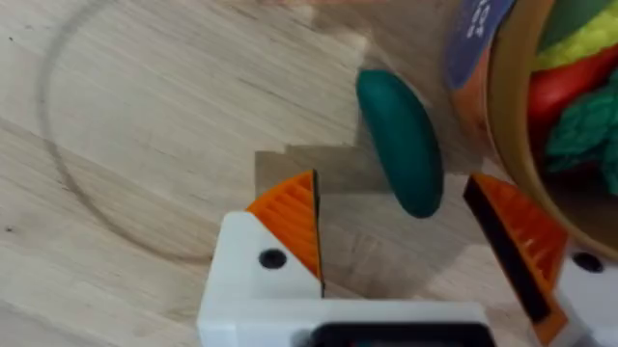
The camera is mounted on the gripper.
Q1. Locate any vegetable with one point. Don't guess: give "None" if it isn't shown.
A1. (401, 140)

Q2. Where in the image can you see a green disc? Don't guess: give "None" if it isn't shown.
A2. None

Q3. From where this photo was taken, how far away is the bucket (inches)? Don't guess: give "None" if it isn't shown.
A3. 4.5

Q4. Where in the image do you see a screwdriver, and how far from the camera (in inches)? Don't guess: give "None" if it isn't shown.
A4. None

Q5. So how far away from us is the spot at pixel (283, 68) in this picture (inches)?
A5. 7.7

